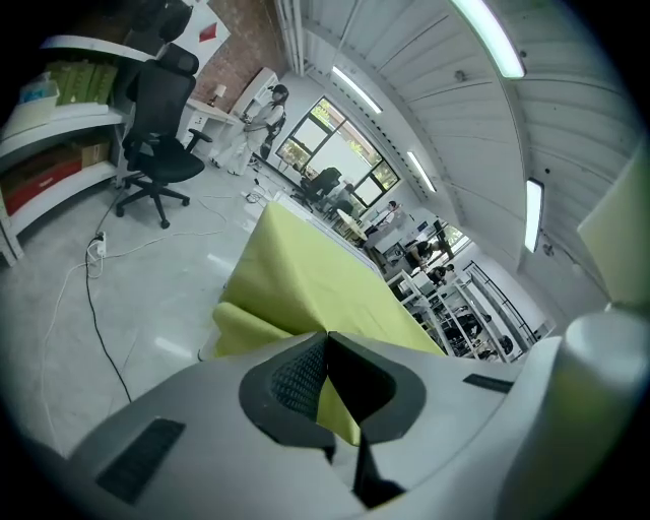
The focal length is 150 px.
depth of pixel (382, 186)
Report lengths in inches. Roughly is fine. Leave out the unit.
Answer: 220
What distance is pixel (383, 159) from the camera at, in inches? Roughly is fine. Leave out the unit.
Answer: 195
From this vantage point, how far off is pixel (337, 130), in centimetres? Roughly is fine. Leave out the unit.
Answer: 426
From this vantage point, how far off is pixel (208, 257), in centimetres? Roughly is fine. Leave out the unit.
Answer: 116
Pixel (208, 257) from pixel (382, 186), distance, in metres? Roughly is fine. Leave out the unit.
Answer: 6.19
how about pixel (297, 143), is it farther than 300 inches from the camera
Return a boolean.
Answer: false
